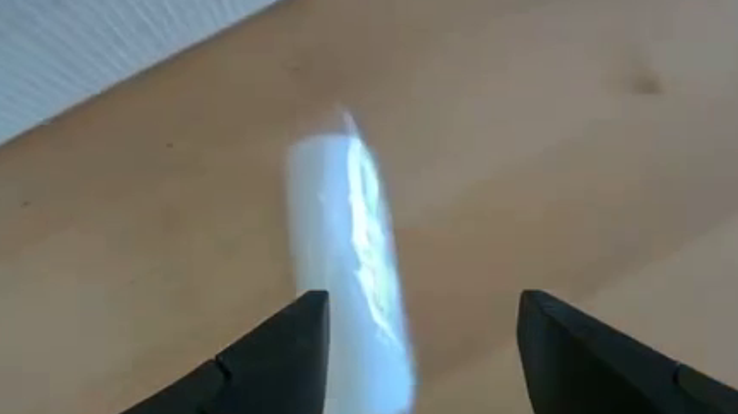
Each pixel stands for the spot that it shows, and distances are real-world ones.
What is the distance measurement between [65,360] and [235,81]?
9.9 cm

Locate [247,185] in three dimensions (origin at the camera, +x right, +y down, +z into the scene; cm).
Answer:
(-3.8, -0.7, 17.4)

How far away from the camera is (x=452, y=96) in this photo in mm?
186

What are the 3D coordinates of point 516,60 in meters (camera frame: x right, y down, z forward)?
(0.050, -0.050, 0.191)

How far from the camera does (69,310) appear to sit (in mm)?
161

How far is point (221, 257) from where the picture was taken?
169 millimetres

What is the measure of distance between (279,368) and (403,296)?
104mm

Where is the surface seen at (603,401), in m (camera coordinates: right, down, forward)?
(0.030, 0.025, 0.072)

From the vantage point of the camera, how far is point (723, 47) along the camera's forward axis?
19.8cm

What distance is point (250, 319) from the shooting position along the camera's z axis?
0.166 meters

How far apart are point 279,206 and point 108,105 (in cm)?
6.4

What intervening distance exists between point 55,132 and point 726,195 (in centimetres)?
22.0

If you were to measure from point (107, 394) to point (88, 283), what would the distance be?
33mm

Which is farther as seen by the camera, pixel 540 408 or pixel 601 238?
pixel 601 238

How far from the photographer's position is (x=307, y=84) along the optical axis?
0.596 feet

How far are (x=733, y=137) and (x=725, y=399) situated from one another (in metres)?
0.160

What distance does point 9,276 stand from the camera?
0.524 feet

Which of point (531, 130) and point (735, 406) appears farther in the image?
point (531, 130)

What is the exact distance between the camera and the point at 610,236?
0.183 metres

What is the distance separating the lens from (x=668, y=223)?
18.5cm

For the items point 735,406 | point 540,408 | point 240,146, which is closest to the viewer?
point 735,406

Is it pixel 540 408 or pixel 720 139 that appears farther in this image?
pixel 720 139

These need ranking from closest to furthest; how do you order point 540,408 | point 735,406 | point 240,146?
point 735,406, point 540,408, point 240,146
